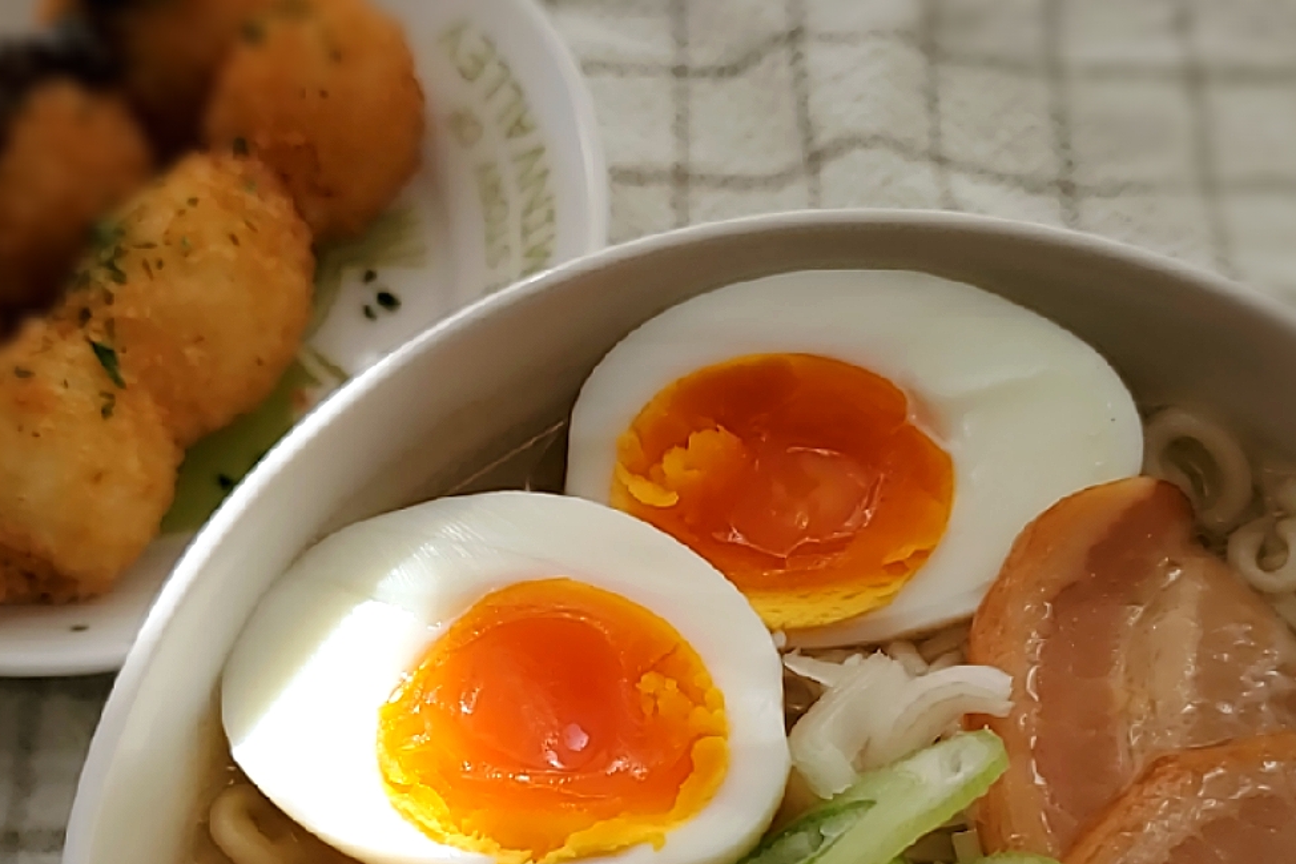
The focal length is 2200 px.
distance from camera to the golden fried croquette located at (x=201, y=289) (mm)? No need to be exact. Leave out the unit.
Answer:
254
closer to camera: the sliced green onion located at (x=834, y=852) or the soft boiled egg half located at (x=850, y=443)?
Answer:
sliced green onion
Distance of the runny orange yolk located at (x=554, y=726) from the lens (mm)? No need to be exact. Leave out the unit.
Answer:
206
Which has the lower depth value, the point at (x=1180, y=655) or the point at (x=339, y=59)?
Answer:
point at (x=1180, y=655)
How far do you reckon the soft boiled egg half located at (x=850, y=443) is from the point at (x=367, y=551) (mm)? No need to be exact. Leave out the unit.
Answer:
50
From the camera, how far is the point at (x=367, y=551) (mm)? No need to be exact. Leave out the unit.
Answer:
211
